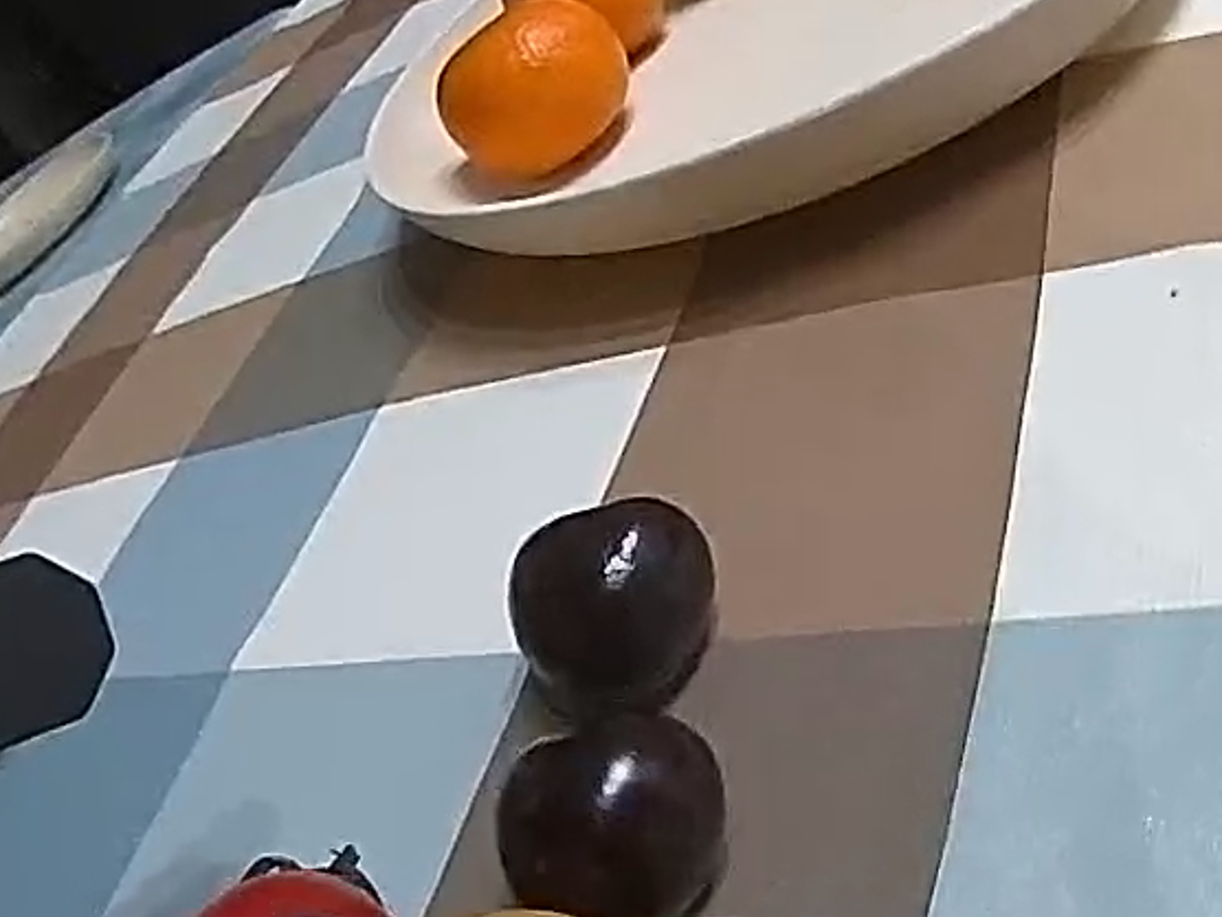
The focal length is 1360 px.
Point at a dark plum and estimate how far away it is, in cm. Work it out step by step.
Position in the image: (614, 592)
Edges: (511, 616), (715, 595)
Size in the image = √((715 - 511)² + (616 - 595)²) = 205 px
Real size ≈ 2.6 cm
Depth = focal length × real size / size in the image = 1360 × 2.6 / 205 = 17.2 cm
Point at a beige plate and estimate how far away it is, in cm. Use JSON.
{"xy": [807, 47], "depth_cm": 26.7}
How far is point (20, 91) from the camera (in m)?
2.75
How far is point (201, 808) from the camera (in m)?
0.21
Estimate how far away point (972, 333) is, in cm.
18.4
